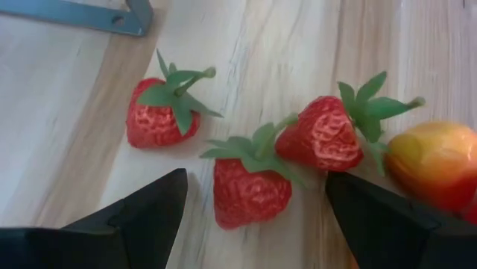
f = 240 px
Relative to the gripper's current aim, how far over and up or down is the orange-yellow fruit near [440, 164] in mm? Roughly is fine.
Shift 61 mm right and 17 mm up.
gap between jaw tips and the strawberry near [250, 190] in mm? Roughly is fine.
25 mm away.
